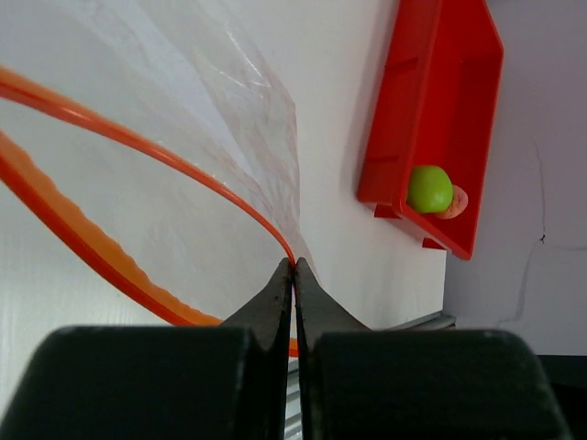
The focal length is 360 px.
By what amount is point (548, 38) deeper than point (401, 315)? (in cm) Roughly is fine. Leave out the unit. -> 10
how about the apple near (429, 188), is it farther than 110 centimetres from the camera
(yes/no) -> No
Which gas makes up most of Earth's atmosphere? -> Nitrogen
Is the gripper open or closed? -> Closed
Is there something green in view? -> Yes
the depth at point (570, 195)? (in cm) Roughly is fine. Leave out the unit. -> 68
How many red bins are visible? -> One
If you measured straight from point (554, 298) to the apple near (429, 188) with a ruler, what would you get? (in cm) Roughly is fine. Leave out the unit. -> 40
